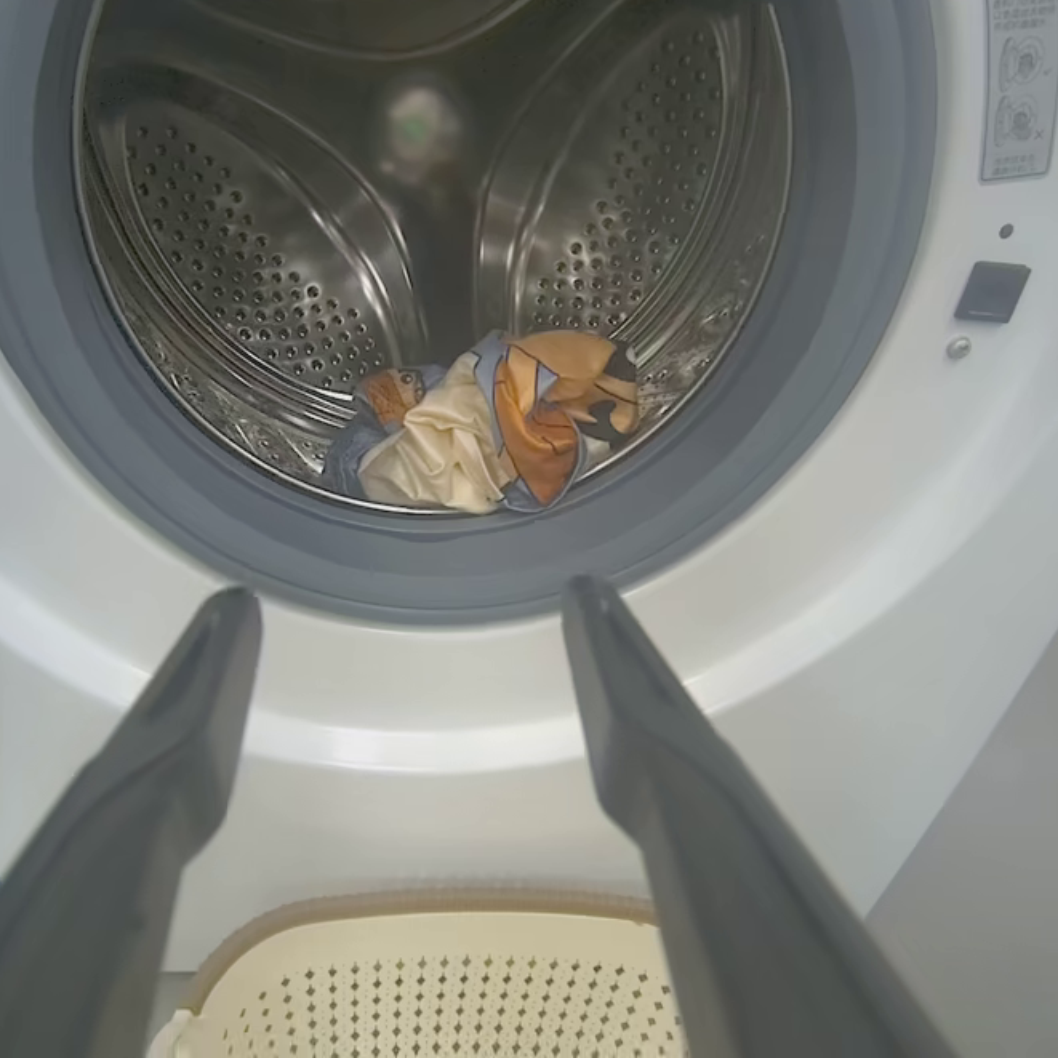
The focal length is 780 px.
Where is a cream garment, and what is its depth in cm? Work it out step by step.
Position in the image: (436, 468)
Endpoints: (408, 412), (499, 500)
Span in the image = sqrt((499 - 408)^2 + (500 - 412)^2) = 127 px
Physical span: about 6.5 cm
Distance from the camera = focal length * physical span / span in the image = 780 * 6.5 / 127 = 39.9 cm
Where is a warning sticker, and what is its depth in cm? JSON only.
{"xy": [1018, 55], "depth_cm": 23.9}
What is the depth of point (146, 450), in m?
0.301
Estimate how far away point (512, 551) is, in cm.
35.5
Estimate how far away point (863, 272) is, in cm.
27.3
